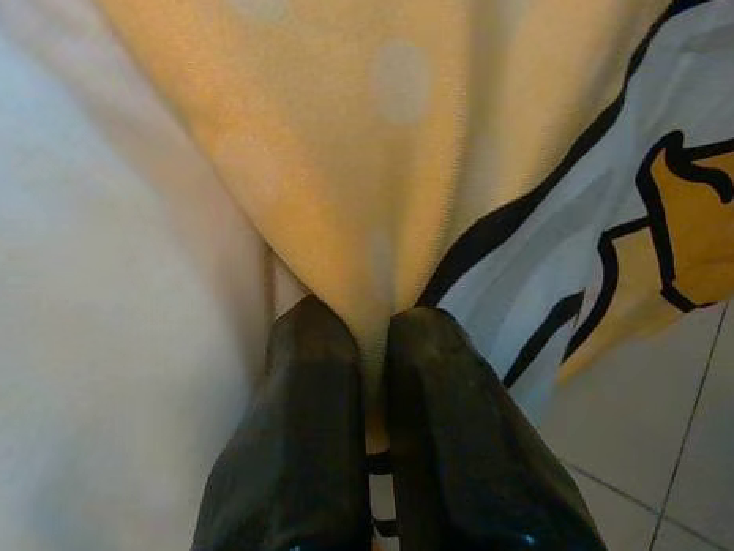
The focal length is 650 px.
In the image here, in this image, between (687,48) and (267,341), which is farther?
(687,48)

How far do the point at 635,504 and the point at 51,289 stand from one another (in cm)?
71.7

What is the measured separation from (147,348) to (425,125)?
0.051 m

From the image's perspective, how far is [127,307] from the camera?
0.286ft

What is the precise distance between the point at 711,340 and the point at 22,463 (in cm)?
81.7

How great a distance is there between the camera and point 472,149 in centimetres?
10.0

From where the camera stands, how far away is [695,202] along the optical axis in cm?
23.8

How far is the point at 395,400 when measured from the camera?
0.085m

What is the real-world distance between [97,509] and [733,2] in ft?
0.650

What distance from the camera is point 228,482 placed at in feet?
0.214

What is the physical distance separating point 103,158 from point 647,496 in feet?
2.393

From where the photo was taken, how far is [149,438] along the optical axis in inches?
3.32

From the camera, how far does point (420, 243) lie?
3.70 inches

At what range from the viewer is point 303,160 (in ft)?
0.282

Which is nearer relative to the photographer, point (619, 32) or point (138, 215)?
point (138, 215)

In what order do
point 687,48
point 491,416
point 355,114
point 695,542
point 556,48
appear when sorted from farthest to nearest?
1. point 695,542
2. point 687,48
3. point 556,48
4. point 355,114
5. point 491,416

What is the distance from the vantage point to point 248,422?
0.234ft

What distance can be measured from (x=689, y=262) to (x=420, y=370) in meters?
0.217

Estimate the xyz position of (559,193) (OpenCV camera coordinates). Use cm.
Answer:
(3.7, -1.6, 12.6)

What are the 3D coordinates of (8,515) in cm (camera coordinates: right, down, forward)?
(-4.8, 3.2, 8.2)

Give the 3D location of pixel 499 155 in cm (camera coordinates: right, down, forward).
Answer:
(2.1, -1.9, 10.6)

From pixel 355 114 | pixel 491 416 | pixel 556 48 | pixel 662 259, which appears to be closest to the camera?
pixel 491 416
